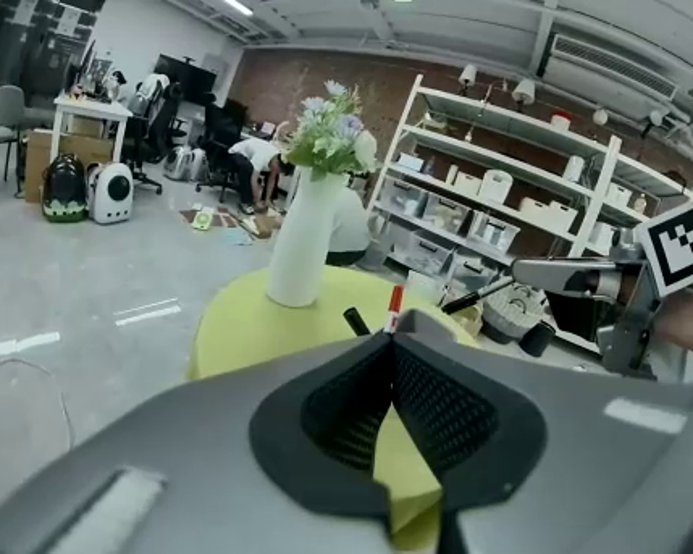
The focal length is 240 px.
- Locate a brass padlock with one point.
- There isn't a brass padlock in this view.
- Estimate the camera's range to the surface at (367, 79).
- Around 267cm
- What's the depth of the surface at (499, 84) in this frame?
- Around 185cm
